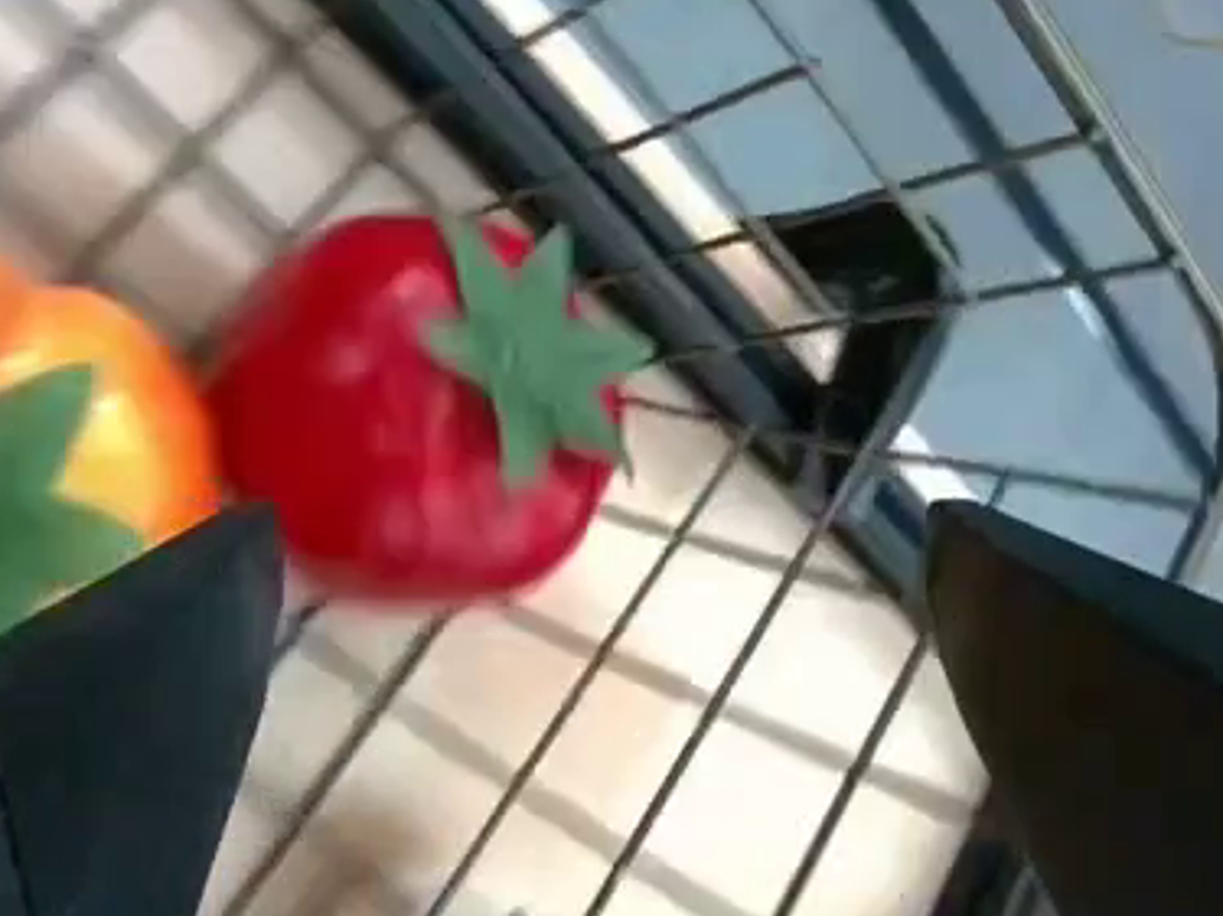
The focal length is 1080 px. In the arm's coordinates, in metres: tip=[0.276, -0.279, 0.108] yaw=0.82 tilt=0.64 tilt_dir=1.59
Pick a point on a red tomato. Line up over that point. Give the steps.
Red tomato: at (422, 418)
Where the gripper would land: (409, 524)
Error right in the image ≈ 0.001 m
Error up in the image ≈ 0.016 m
Image right, in the arm's axes = (cos(yaw), sin(yaw)) = (cos(0.82), sin(0.82)) = (0.682, 0.731)
Image up, in the arm's axes = (-sin(yaw), cos(yaw)) = (-0.731, 0.682)
Move = error right × image right + error up × image up = 0.001 × (0.682, 0.731) + 0.016 × (-0.731, 0.682) = (-0.011, 0.012) m
Goal = tip + move = (0.276, -0.279) + (-0.011, 0.012) = (0.265, -0.267) m
Distance to move = √((-0.011)² + 0.012²) = 0.016 m
Lined up before the move (within 0.02 m)? 0.016 < 0.02, so yes
